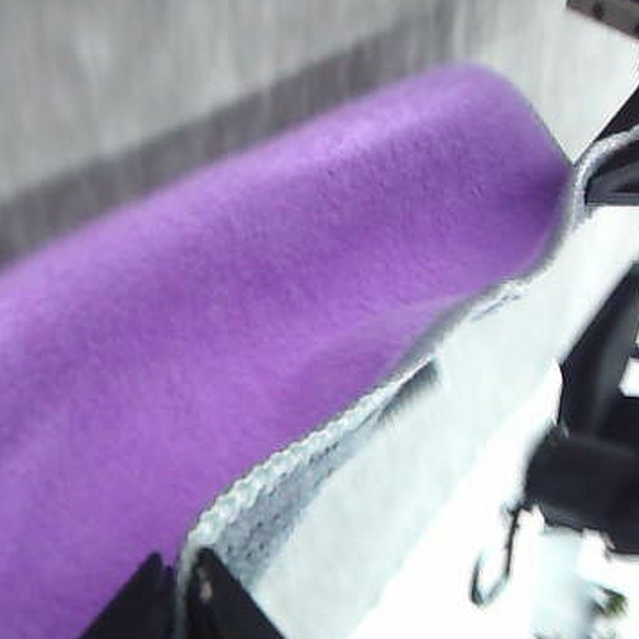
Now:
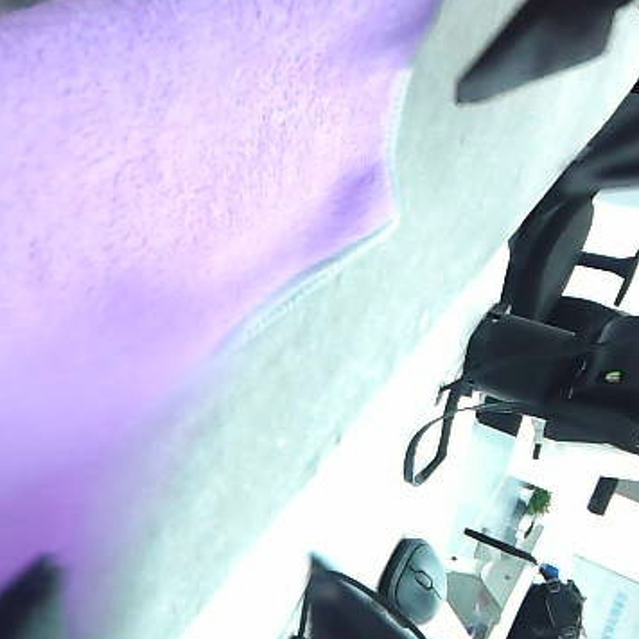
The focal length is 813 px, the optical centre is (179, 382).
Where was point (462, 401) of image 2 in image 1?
[525, 520]
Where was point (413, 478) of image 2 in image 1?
[481, 596]
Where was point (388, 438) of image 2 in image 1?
[450, 564]
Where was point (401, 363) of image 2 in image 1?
[458, 490]
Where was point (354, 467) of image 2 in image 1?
[417, 596]
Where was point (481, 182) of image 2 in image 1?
[527, 313]
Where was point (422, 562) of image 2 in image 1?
out of view
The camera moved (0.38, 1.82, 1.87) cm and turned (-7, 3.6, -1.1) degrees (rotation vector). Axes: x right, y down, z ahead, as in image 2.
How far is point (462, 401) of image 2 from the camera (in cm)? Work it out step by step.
In image 1: (525, 520)
Lens distortion: small
With the camera's turn undone = (525, 520) rotated by (7, -3.6, 1.1) degrees = (460, 423)
Disparity in y = 423 - 401 = 22 px
Pixels from centre = 423 - 382 = 41 px
Depth = (focal length * move down - pixels from centre * move ahead) / disparity = (813 * 1.82 - 41 * 1.87) / 22 = (1479.66 - 76.67) / 22 = 1402.99 / 22 = 63.8 cm
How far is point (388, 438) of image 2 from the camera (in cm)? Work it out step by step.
In image 1: (450, 564)
Lens distortion: small
With the camera's turn undone = (450, 564) rotated by (7, -3.6, 1.1) degrees = (387, 464)
Disparity in y = 464 - 438 = 26 px
Pixels from centre = 464 - 382 = 82 px
Depth = (focal length * move down - pixels from centre * move ahead) / disparity = (813 * 1.82 - 82 * 1.87) / 26 = (1479.66 - 153.34) / 26 = 1326.32 / 26 = 51.0 cm
